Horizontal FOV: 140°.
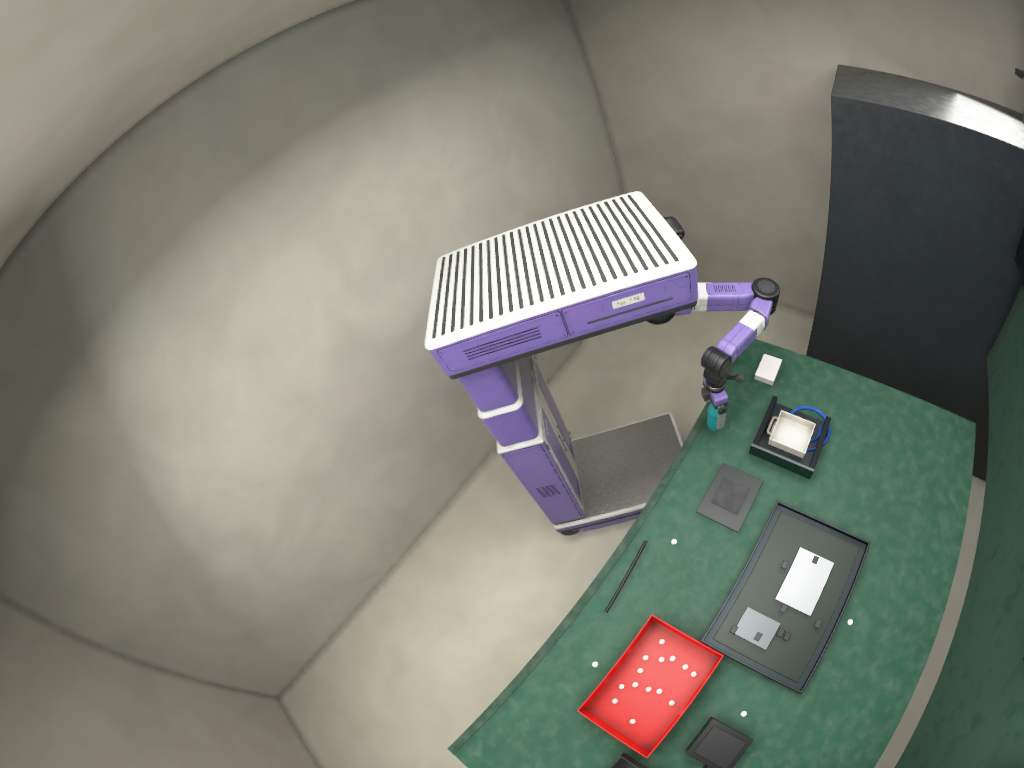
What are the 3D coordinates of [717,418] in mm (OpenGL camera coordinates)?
(673, -113, -1258)

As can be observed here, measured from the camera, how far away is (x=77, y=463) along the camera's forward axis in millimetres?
947

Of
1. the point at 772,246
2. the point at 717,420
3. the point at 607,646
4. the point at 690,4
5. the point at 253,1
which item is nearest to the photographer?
the point at 253,1

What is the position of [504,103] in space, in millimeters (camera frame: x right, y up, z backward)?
(-39, 1459, -1845)

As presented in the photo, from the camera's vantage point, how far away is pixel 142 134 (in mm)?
827

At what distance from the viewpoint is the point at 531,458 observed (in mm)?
1530

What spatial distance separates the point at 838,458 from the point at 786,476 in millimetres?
214

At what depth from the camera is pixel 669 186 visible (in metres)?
2.526

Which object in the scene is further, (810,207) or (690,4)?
(810,207)

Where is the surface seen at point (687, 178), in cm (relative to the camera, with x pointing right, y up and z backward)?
(116.1, 135.9, -237.8)

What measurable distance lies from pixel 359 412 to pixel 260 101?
1.426 m

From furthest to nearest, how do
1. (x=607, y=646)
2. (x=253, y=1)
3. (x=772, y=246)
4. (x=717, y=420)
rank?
(x=772, y=246)
(x=717, y=420)
(x=607, y=646)
(x=253, y=1)

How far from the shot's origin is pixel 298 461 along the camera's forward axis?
1.720m

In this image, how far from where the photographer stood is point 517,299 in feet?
3.593

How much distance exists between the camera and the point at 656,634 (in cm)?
101.7

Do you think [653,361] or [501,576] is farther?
[653,361]

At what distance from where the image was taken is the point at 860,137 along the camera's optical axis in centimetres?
92.0

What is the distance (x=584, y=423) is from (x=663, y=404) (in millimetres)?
511

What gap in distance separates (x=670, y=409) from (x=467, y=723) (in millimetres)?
2123

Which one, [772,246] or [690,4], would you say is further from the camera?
[772,246]

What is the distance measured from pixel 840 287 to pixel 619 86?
179.8cm

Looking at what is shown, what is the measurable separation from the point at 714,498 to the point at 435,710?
1787mm

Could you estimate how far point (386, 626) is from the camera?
2130 millimetres
